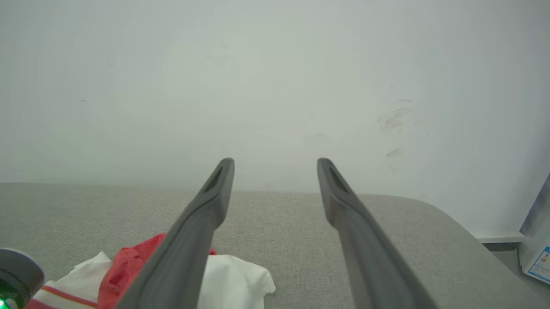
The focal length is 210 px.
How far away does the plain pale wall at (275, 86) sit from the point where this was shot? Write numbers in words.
Fifty-three centimetres.
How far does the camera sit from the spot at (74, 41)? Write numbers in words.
Fifty centimetres.
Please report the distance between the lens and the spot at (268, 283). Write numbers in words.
Twenty-two centimetres.
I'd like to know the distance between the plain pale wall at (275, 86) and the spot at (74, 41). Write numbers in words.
Fifty-two centimetres.
